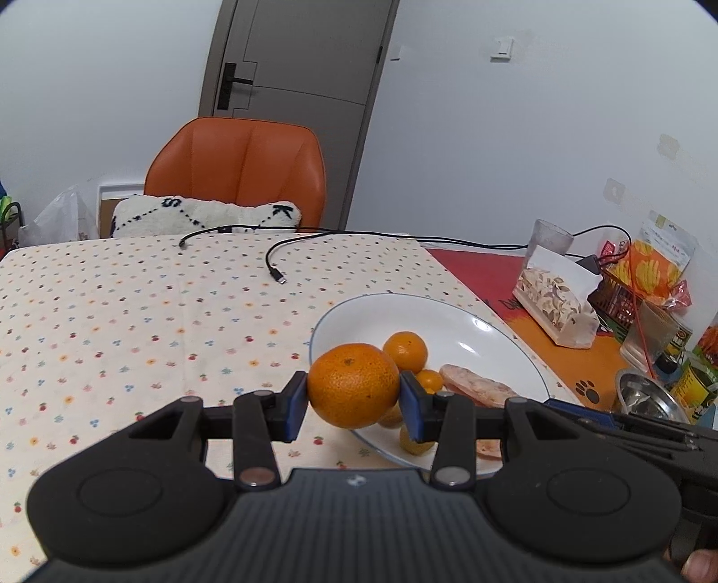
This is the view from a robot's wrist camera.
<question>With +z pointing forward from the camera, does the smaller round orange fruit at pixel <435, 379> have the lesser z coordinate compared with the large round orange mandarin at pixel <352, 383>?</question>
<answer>No</answer>
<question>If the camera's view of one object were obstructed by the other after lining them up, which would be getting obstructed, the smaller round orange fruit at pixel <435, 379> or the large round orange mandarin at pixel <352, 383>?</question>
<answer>The smaller round orange fruit</answer>
